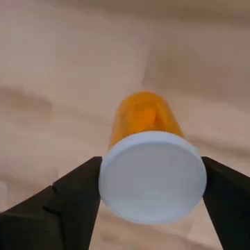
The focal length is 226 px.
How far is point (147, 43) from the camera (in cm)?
24.4
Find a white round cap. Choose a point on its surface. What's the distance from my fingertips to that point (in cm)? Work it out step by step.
Where the fingertips would meet: at (153, 165), depth ≈ 10.9 cm
White round cap: at (151, 167), depth ≈ 8.9 cm
Ahead = object depth - fingertip depth = 8.9 - 10.9 = -2.0 cm
Right of the fingertips ≈ -0.3 cm
Down from the fingertips ≈ -0.3 cm
Total distance = √(ahead² + right² + down²) = √((-2.0)² + (-0.3)² + (-0.3)²) = 2.0 cm
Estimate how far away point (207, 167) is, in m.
0.095
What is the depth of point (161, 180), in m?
0.091
